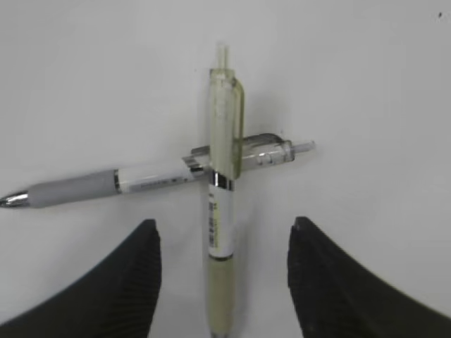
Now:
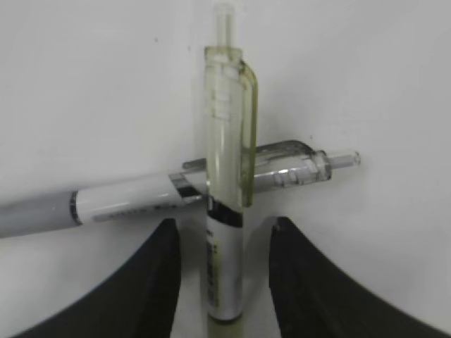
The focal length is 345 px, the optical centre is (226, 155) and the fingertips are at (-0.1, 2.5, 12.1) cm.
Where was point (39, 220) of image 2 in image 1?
[93, 188]
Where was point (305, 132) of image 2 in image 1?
[278, 126]
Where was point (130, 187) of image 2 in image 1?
[155, 166]
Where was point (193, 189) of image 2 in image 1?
[200, 166]
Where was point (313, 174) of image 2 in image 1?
[282, 156]
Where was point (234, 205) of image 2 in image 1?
[228, 177]
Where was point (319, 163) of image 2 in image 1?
[286, 149]
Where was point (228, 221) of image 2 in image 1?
[224, 186]
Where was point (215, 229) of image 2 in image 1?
[215, 192]
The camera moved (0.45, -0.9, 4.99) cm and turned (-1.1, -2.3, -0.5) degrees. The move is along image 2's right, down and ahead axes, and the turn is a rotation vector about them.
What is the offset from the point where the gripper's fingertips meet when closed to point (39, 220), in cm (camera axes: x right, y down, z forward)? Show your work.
Same point in image 1: (93, 188)
Lens distortion: small
Corrected for the turn = (93, 188) rotated by (1.1, 2.3, 0.5) degrees = (109, 180)
Shift in x = 109 - 39 = 70 px
Pixels from centre = 109 - 226 = -117 px
Depth = (focal length * move right - pixels from centre * move ahead) / shift = (345 * 0.45 - (-117) * 4.99) / 70 = (155.25 - (-583.83)) / 70 = 739.08 / 70 = 10.6 cm
Right of the camera = (x - centre x) * depth / focal length = (39 - 226) * 10.6 / 345 = -5.7 cm
Down from the camera = (y - centre y) * depth / focal length = (220 - 155) * 10.6 / 345 = 2.0 cm
From the fingertips = (right, down, depth) - fingertips = (-5.7, 2.0, 10.6) - (-0.1, 2.5, 12.1) = (-5.6, -0.5, -1.5) cm
Would closing now pinch that exact spot? no
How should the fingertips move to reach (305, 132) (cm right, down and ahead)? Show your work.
Same point in image 1: (278, 126)
Lens distortion: small, but there's too little parallax to triangulate reliably
Estimated depth ~ 12.4 cm
Right of the camera = (x - centre x) * depth / focal length = (305 - 226) * 12.4 / 345 = 2.8 cm
Down from the camera = (y - centre y) * depth / focal length = (132 - 155) * 12.4 / 345 = -0.8 cm
From the fingertips = (right, down, depth) - fingertips = (2.8, -0.8, 12.4) - (-0.1, 2.5, 12.1) = (2.9, -3.3, 0.3) cm
Would closing now pinch that exact spot? no
